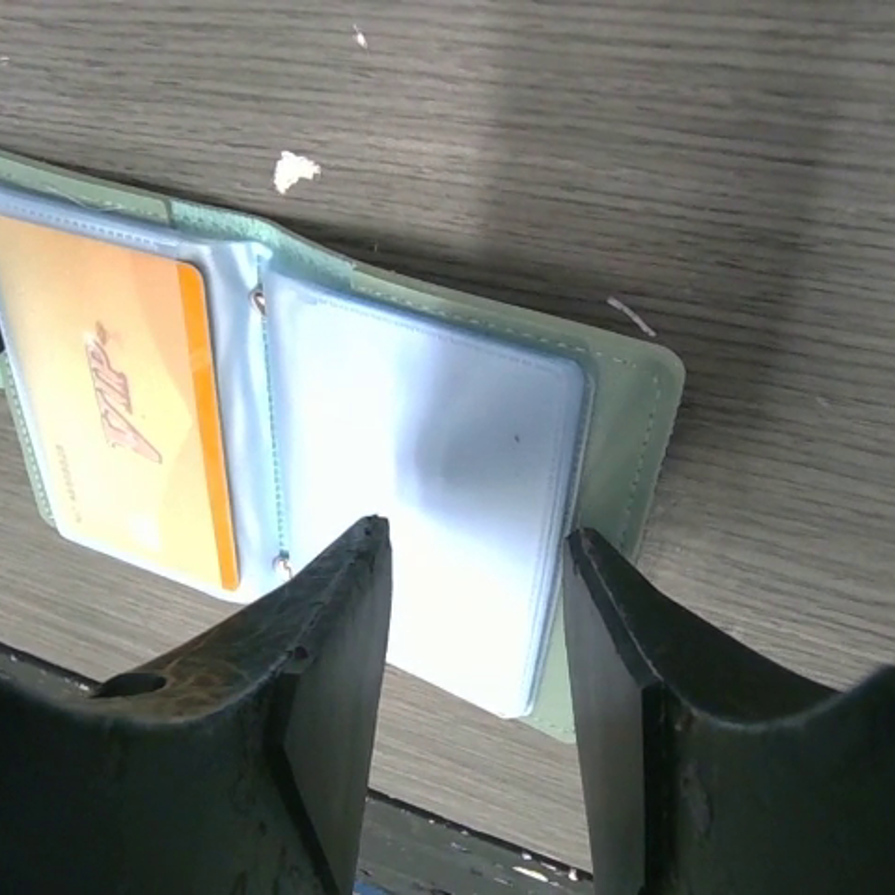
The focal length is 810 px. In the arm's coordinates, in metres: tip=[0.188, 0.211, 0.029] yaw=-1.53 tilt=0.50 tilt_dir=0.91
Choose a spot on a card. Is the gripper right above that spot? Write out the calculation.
Card: at (99, 299)
Spot straight below the gripper: (487, 523)
Gap right in the picture ≈ -0.085 m
Gap up in the picture ≈ 0.032 m
Picture right, in the arm's axes = (cos(yaw), sin(yaw)) = (cos(-1.53), sin(-1.53)) = (0.041, -0.999)
Picture up, in the arm's axes = (-sin(yaw), cos(yaw)) = (0.999, 0.041)
Move = gap right · picture right + gap up · picture up = -0.085 · (0.041, -0.999) + 0.032 · (0.999, 0.041) = (0.028, 0.086) m
Target = tip + move = (0.188, 0.211) + (0.028, 0.086) = (0.216, 0.297) m
Distance to move = √(0.028² + 0.086²) = 0.090 m
Lined up (within 0.02 m)? 0.090 ≥ 0.02, so no
